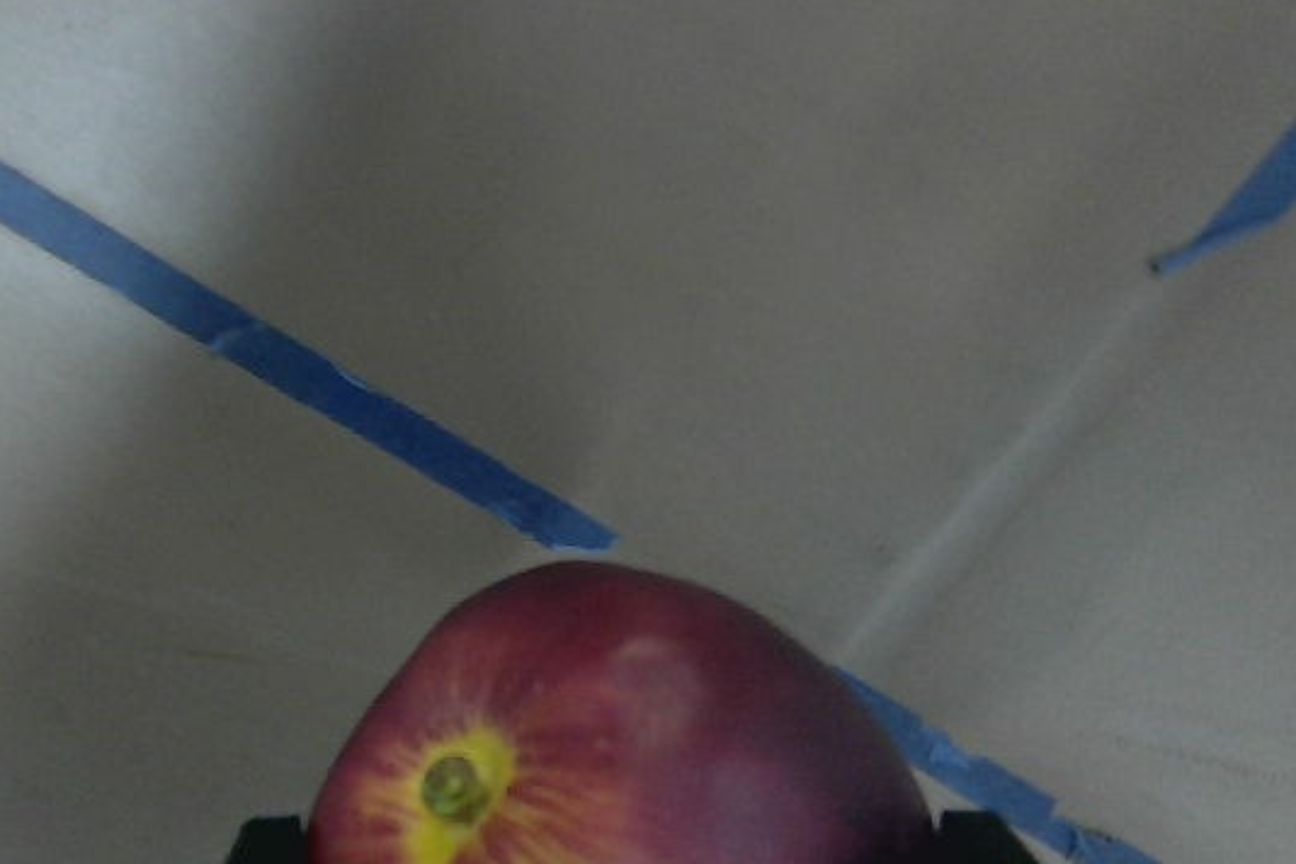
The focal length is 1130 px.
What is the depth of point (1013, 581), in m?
0.218
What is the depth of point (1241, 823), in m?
0.234
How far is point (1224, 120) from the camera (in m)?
0.191
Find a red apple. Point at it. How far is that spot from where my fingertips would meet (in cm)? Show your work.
Where the fingertips would meet: pixel (615, 845), depth ≈ 16.0 cm
Red apple: pixel (610, 806), depth ≈ 12.5 cm
Ahead = object depth - fingertip depth = 12.5 - 16.0 = -3.5 cm
Right of the fingertips ≈ -0.3 cm
Down from the fingertips ≈ -1.7 cm
Distance = √(ahead² + right² + down²) = √((-3.5)² + (-0.3)² + (-1.7)²) = 3.9 cm
